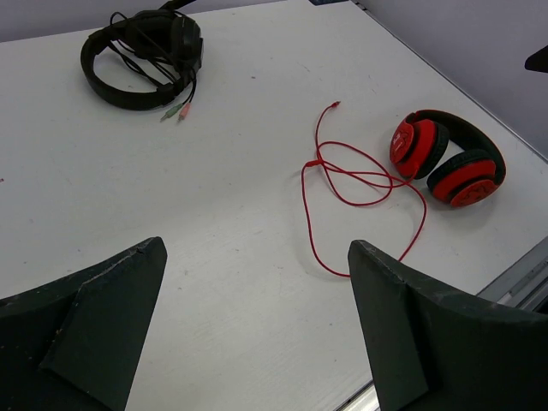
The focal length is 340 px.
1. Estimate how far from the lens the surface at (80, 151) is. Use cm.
Around 45.3 centimetres
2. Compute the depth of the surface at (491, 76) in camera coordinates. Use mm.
Around 684 millimetres
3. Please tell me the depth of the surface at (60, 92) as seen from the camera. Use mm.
Around 502 millimetres
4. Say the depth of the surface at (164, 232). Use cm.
Around 41.1 centimetres
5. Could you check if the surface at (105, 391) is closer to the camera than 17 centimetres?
Yep
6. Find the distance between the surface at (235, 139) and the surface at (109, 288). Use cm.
Around 43.0 centimetres
